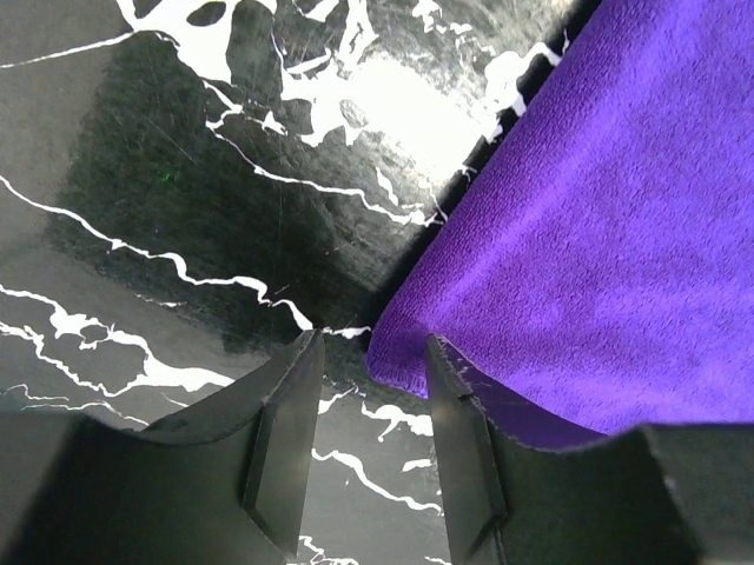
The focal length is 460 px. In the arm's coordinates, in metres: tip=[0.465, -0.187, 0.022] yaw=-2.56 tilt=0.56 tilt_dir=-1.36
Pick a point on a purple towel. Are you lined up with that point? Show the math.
Purple towel: pixel (587, 273)
Going straight down, the gripper lands at: (372, 344)
Offset right in the image ≈ 0.073 m
Offset up in the image ≈ 0.022 m
Image right, in the arm's axes = (cos(yaw), sin(yaw)) = (cos(-2.56), sin(-2.56)) = (-0.836, -0.549)
Image up, in the arm's axes = (-sin(yaw), cos(yaw)) = (0.549, -0.836)
Move = offset right × image right + offset up × image up = 0.073 × (-0.836, -0.549) + 0.022 × (0.549, -0.836) = (-0.049, -0.058) m
New position = tip + move = (0.465, -0.187) + (-0.049, -0.058) = (0.416, -0.245) m
Length of the move = √((-0.049)² + (-0.058)²) = 0.076 m
Lined up (within 0.02 m)? 0.076 ≥ 0.02, so no
